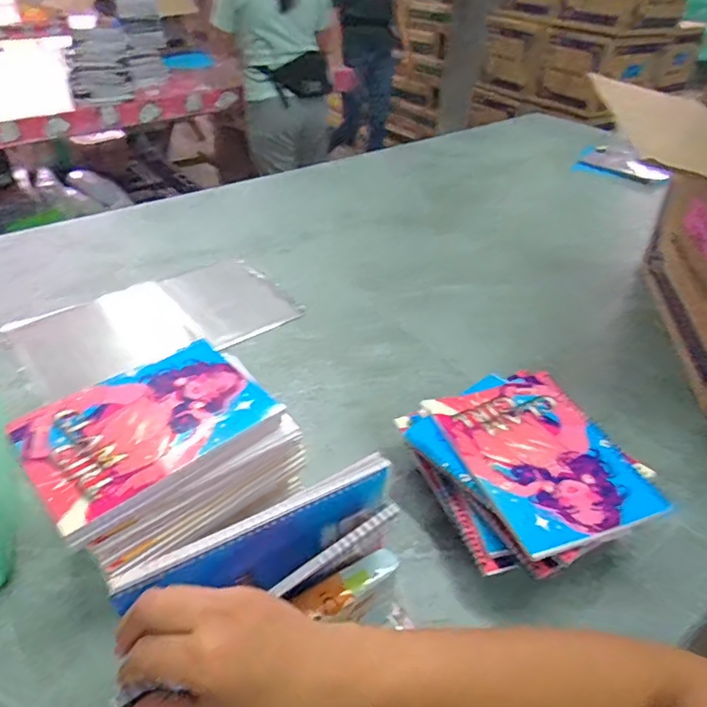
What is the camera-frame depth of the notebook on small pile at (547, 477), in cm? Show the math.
Edges: (423, 403), (670, 507)
Physical size parallel to the image plane ≈ 27.0 cm
Size in pixels = √((670 − 423)² + (507 − 403)²) = 268 px
Focal length ≈ 540 px
Depth = focal length × physical size / size in pixels = 540 × 27.0 / 268 = 54.4 cm
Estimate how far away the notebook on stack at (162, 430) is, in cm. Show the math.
Edges: (44, 506), (276, 399)
Physical size parallel to the image plane ≈ 22.9 cm
Size in pixels = √((276 − 44)² + (506 − 399)²) = 255 px
Depth = focal length × physical size / size in pixels = 540 × 22.9 / 255 = 48.5 cm
